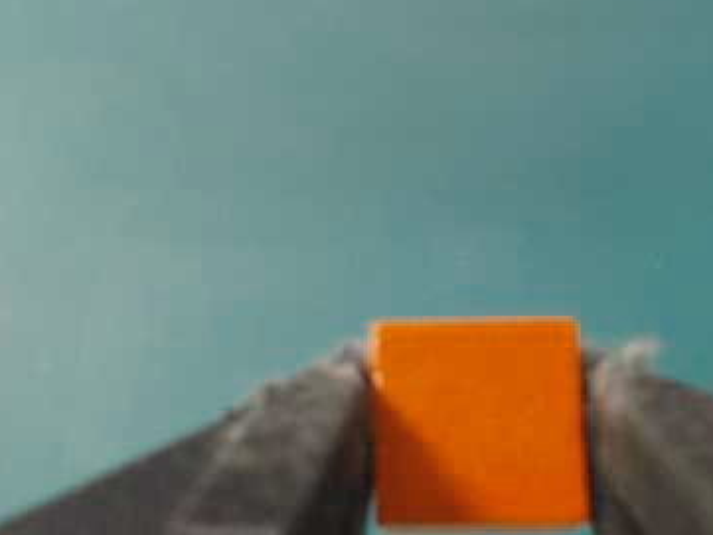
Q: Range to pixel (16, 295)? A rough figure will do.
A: 35 centimeters
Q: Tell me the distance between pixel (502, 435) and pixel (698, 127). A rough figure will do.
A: 22 centimeters
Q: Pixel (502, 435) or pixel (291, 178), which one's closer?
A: pixel (502, 435)
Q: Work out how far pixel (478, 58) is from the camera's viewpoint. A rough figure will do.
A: 35 centimeters
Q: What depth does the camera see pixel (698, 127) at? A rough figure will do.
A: 34 centimeters
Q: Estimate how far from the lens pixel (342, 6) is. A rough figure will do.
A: 36 centimeters
